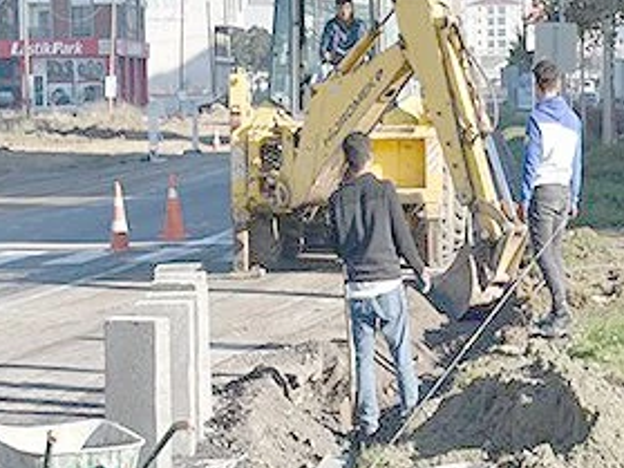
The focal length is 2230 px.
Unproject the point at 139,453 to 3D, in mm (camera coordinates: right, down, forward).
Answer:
(-687, 875, 8954)

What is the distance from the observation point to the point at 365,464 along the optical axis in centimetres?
1127

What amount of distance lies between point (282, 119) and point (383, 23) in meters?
2.87

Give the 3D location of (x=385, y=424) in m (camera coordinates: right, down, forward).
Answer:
(0.45, 1.17, 13.70)

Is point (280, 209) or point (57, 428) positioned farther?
point (280, 209)

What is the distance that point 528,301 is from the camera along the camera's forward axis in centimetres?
1884

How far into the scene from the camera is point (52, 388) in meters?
15.3

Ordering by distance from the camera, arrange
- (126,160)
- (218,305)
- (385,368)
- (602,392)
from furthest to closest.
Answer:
(126,160), (218,305), (385,368), (602,392)

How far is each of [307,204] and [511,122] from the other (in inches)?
1872

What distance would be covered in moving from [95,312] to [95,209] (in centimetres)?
1854

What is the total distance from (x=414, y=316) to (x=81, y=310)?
311 centimetres

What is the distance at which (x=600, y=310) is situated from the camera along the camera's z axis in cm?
1841

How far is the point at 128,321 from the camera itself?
11673mm

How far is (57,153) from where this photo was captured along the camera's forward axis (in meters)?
68.5

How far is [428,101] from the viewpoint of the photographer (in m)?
19.7

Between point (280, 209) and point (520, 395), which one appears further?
point (280, 209)

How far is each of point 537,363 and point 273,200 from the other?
11381 mm

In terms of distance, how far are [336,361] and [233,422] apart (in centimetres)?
289

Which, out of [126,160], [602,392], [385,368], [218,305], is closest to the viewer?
[602,392]

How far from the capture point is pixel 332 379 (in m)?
15.6

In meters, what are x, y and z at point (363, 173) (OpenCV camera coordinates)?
(0.30, -0.35, 12.95)

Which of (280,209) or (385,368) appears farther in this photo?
(280,209)

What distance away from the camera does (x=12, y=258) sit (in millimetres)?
27884
